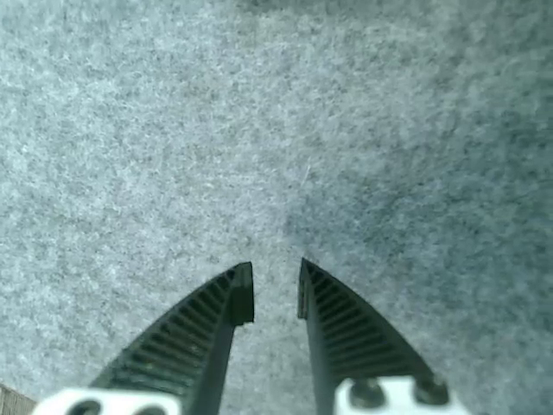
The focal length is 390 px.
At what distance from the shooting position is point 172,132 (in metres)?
0.145

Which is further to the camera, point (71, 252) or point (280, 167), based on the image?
point (71, 252)

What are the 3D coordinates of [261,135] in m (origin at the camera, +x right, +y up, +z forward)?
(-0.005, 0.026, 0.137)

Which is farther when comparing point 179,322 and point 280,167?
point 280,167

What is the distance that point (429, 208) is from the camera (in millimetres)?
127

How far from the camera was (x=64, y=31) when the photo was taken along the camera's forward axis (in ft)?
0.487

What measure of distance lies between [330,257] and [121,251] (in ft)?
0.282

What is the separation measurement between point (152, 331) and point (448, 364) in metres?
0.100

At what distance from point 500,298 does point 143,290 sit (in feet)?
0.434

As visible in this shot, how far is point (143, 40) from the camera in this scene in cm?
14.1

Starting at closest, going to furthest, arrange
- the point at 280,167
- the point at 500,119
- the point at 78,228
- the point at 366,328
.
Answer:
the point at 366,328 → the point at 500,119 → the point at 280,167 → the point at 78,228

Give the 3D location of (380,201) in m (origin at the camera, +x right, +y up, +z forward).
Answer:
(0.035, 0.002, 0.130)

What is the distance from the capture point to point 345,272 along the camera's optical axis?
138mm

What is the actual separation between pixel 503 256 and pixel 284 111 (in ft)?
0.277

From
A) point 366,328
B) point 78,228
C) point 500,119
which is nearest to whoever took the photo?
point 366,328

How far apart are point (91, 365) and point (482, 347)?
0.529ft

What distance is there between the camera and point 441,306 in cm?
13.1

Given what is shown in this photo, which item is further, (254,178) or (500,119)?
(254,178)

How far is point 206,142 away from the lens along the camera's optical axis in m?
0.142

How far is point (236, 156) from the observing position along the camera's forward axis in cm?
14.0

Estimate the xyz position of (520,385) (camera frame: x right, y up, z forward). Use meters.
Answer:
(0.081, -0.058, 0.128)

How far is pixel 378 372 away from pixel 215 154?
9.4 cm

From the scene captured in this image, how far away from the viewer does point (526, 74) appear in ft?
0.370
